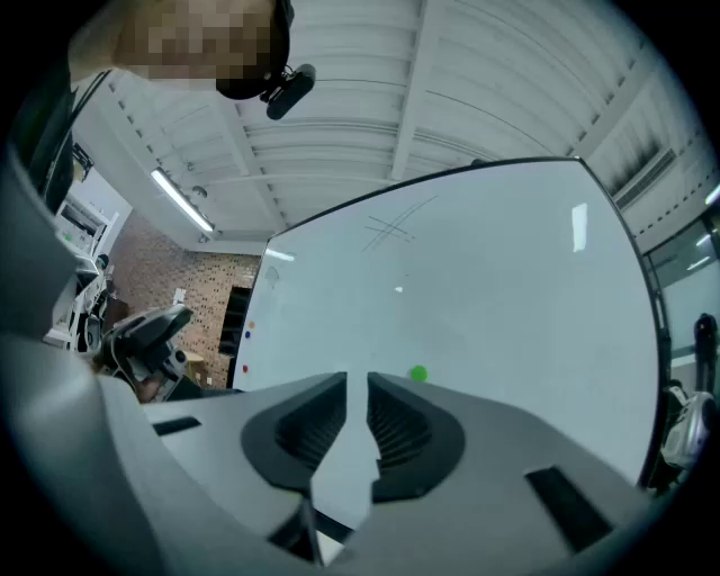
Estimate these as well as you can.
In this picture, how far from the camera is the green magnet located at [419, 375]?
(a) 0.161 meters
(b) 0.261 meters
(b)
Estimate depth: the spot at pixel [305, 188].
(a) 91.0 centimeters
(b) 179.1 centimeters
(b)
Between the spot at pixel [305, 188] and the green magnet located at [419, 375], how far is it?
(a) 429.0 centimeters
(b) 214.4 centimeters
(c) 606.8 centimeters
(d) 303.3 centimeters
(b)
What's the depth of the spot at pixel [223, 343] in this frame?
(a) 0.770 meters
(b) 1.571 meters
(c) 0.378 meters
(b)
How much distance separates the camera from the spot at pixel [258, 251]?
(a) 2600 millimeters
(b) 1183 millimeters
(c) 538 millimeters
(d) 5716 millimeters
(a)
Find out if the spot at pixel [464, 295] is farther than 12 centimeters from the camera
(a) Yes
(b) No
(a)
